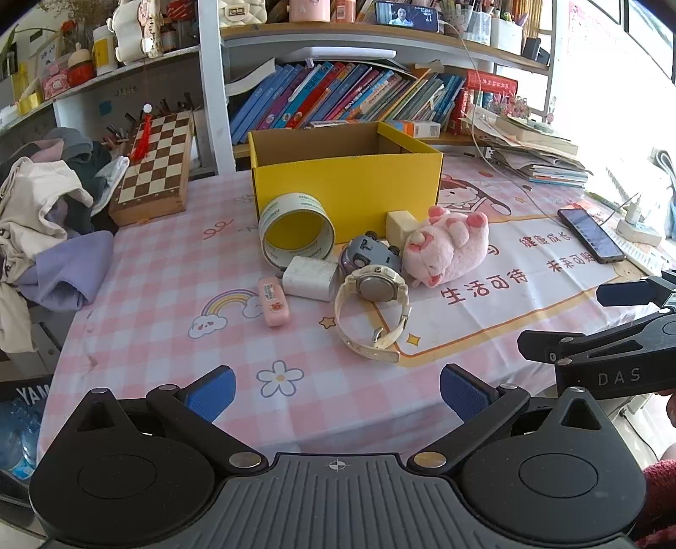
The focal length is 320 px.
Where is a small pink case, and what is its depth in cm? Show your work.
Position in the image: (275, 301)
Opposite edges: (261, 305), (285, 298)
Span in the image = √((285 - 261)² + (305 - 298)²) = 25 px
Real span ≈ 2.5 cm
Depth = focal length × real span / span in the image = 320 × 2.5 / 25 = 32.0 cm
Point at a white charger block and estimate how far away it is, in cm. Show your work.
Position in the image: (309, 278)
Opposite edges: (308, 298), (315, 259)
Span in the image = √((315 - 308)² + (298 - 259)²) = 40 px
Real span ≈ 4.3 cm
Depth = focal length × real span / span in the image = 320 × 4.3 / 40 = 34.4 cm
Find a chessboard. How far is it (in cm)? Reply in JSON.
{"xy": [154, 162], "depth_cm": 48.6}
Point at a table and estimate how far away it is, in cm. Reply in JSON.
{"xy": [140, 295], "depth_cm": 33.5}
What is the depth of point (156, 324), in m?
0.30
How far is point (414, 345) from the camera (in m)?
0.28
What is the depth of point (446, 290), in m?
0.34
